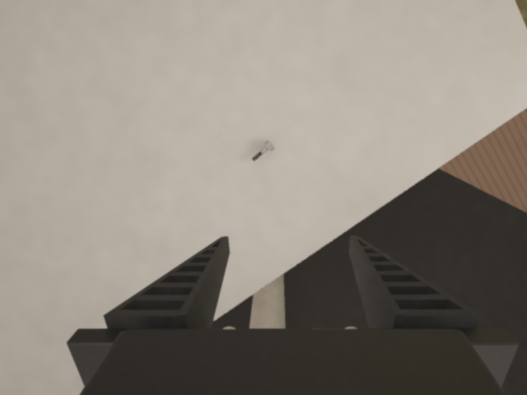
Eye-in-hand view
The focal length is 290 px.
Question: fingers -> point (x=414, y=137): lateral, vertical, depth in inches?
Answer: Move the gripper 6.4 inches right, 0.3 inches up and 9.8 inches forward.

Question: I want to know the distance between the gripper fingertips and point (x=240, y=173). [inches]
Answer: Estimated at 9.9 inches.

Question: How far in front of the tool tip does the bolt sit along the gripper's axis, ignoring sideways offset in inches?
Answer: I'd say 9.2 inches.

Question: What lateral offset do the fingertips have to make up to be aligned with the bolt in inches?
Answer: It comes to 1.2 inches left.

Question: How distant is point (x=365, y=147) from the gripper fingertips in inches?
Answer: Point (x=365, y=147) is 10.5 inches away.

